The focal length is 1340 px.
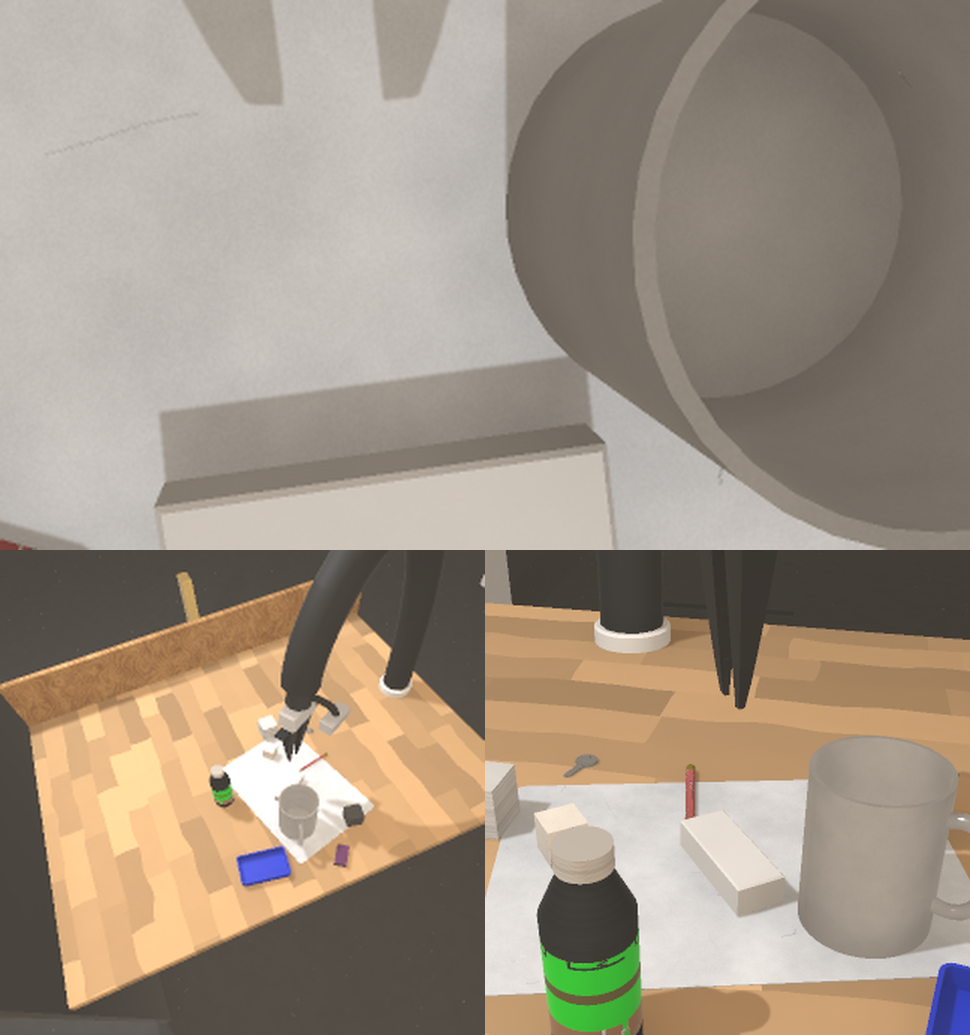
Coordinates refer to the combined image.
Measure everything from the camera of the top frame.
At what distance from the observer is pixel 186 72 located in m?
0.277

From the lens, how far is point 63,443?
11.03 inches

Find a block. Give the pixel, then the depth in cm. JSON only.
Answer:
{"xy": [389, 549], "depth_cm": 26.7}

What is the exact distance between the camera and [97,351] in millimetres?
280

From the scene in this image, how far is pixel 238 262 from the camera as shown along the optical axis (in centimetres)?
28.2

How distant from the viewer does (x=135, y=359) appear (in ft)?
0.921

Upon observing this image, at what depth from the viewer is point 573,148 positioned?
22.5 centimetres

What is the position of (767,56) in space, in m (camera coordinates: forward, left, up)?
(0.290, -0.060, 0.046)

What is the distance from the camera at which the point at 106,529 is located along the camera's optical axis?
0.283 meters

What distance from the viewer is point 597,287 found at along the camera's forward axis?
205 millimetres

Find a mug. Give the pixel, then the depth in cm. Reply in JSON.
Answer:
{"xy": [915, 211], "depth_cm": 29.0}
